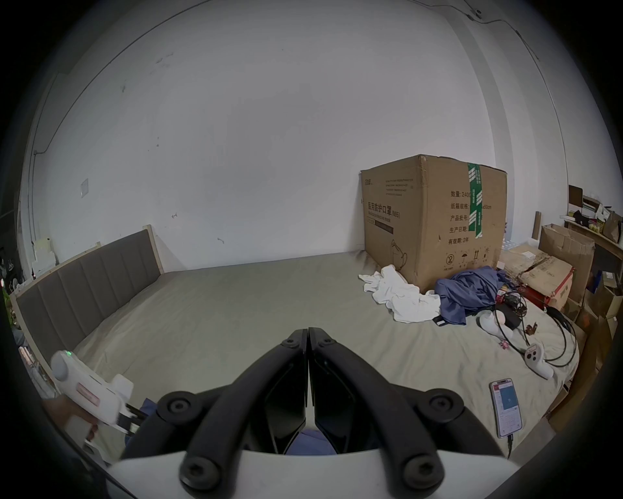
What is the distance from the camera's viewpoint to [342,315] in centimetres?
57.6

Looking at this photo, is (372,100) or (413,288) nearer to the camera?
(413,288)

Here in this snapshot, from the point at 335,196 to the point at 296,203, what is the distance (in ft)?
0.803

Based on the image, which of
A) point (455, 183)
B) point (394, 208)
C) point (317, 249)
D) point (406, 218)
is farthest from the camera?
point (317, 249)

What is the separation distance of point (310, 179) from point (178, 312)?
0.978 meters

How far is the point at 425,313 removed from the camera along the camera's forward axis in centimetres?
47.9

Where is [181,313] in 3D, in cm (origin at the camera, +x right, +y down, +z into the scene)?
(-55.6, 26.8, 63.0)

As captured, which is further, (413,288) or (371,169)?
(371,169)

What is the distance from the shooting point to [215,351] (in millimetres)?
444

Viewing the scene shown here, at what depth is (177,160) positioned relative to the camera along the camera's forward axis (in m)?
0.933

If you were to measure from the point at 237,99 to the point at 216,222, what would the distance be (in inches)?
32.00

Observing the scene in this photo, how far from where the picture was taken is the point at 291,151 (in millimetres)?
980

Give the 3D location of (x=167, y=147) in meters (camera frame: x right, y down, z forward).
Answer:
(-1.000, -0.712, 0.892)

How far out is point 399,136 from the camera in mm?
957

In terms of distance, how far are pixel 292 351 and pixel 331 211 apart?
1073 mm

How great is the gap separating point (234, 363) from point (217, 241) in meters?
0.905

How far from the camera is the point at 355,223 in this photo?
44.67 inches

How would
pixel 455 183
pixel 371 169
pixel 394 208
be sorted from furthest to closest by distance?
pixel 371 169
pixel 394 208
pixel 455 183

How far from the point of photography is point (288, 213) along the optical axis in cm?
109.5

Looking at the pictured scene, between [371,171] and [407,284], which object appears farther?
[371,171]

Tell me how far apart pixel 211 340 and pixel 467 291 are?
33.51 inches

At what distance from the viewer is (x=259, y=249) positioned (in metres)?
1.153

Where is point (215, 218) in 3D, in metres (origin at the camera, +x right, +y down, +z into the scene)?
(-0.619, -0.206, 1.077)
